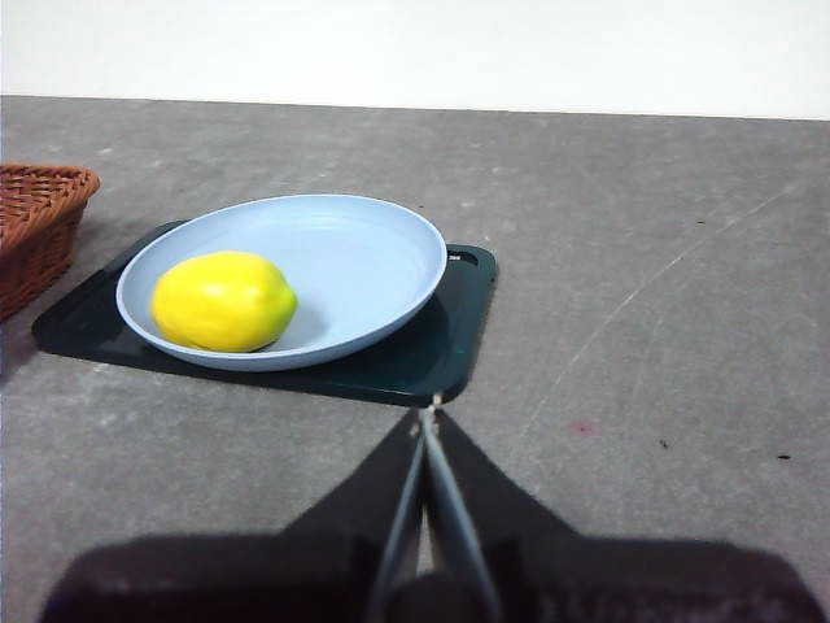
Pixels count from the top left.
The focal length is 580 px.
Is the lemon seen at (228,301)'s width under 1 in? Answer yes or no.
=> No.
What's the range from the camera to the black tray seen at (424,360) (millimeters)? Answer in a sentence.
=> The black tray seen at (424,360) has a depth from the camera of 324 mm.
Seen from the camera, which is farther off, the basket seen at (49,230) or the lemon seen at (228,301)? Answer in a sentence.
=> Of the basket seen at (49,230) and the lemon seen at (228,301), the one farther from the camera is the basket.
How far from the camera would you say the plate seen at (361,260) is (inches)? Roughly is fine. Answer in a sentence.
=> The depth of the plate seen at (361,260) is 16 in.
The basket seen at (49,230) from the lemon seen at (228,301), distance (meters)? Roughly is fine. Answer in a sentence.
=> A straight line from the basket seen at (49,230) to the lemon seen at (228,301) would be 0.17 m long.
